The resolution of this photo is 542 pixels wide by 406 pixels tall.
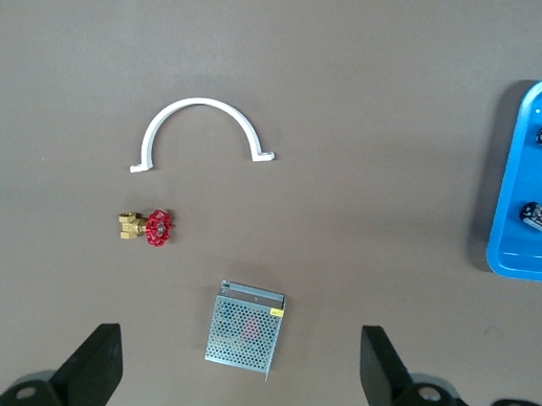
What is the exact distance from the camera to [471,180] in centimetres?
55.4

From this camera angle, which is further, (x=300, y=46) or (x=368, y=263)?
(x=368, y=263)

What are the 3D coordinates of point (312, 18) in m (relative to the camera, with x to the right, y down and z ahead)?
(0.054, -0.239, 0.518)

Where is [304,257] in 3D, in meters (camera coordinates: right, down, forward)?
(0.049, 0.080, 0.597)

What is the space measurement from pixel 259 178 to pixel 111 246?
0.826 ft

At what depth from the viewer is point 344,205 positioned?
22.61 inches

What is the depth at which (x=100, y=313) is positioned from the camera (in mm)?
645

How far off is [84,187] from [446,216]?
1.716ft

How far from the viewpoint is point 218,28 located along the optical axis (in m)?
0.529

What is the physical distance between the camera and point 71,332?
0.657 meters

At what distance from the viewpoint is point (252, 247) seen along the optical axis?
1.968 feet

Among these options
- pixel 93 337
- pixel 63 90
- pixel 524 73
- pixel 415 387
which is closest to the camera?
pixel 415 387

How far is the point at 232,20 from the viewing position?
1.724 feet

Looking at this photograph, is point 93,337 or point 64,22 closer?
point 93,337

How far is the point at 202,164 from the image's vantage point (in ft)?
1.888

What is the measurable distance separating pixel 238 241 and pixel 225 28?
0.295 m

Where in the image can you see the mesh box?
(245, 329)

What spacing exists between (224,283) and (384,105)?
342mm
